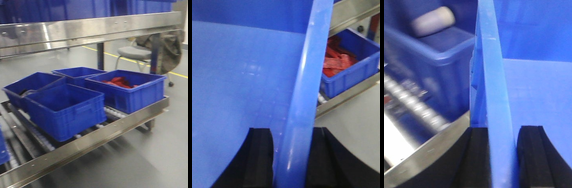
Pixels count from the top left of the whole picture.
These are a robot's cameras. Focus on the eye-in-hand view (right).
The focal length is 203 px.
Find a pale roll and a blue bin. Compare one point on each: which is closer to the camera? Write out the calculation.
Pale roll: at (434, 20), depth ~ 70.1 cm
Blue bin: at (563, 110), depth ~ 32.2 cm
Depths: 32.2 < 70.1
Answer: blue bin
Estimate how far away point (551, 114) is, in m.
0.315
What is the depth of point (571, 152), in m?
0.282
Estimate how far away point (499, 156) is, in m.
0.094
